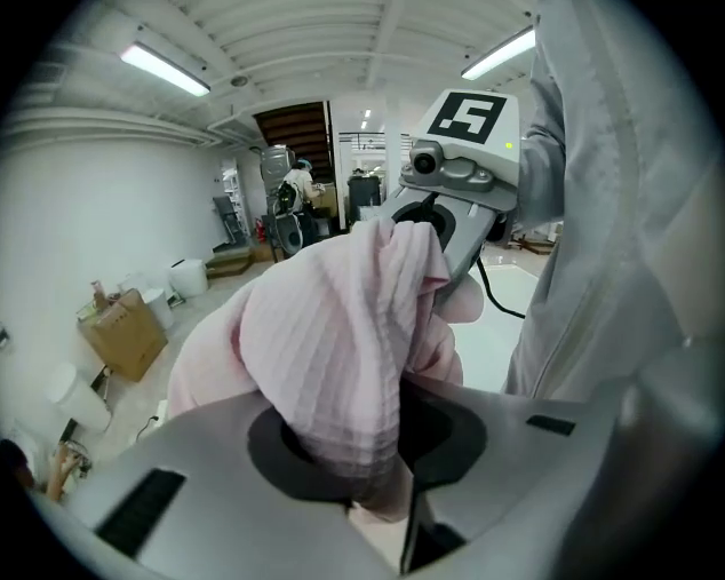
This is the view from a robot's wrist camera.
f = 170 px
<question>Point <311, 153> to point <206, 253>, how far? Use m.</question>
<answer>3.07 m</answer>
<question>From where this photo was taken, how far away is point <207, 285>? Use m.</question>
<answer>2.15 m</answer>
<question>Give me the range from the camera to point <311, 153>. Use m.</question>
<answer>3.19 m</answer>
<question>What's the distance between point <239, 235> and point <257, 163>? Use m.</question>
<answer>2.13 m</answer>
